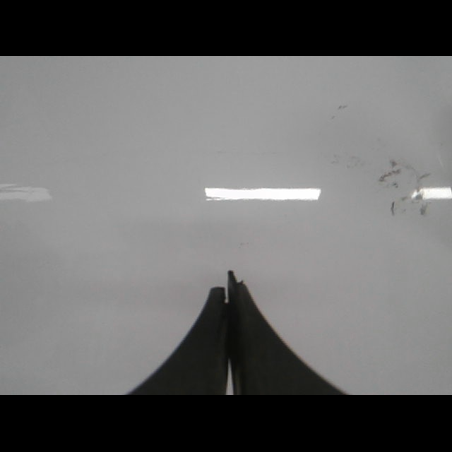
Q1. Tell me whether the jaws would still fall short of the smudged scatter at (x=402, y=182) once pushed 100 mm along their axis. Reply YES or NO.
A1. YES.

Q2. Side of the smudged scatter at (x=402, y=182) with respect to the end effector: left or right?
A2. Right.

